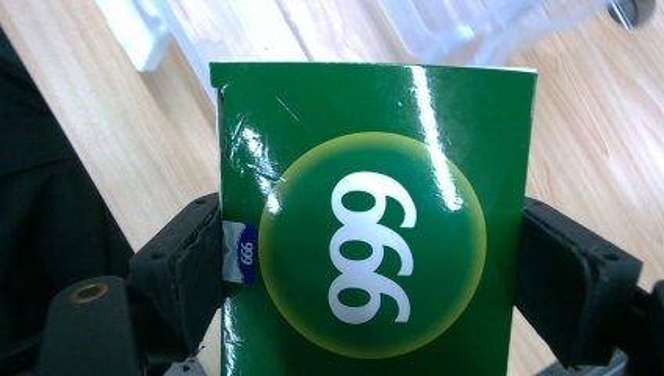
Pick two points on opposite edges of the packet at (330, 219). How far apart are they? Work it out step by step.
True size: about 7.3 cm
Edge pixels: (224, 219), (520, 219)
Apparent size = 520 - 224 = 296 px
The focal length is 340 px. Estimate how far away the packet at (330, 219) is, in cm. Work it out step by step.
Distance from the camera = focal length * true size / apparent size = 340 * 7.3 / 296 = 8.4 cm
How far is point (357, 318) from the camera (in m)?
0.085
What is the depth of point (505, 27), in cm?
31.5
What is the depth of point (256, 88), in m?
0.080
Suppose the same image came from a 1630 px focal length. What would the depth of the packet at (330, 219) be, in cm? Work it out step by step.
Distance from the camera = focal length * true size / apparent size = 1630 * 7.3 / 296 = 40.2 cm
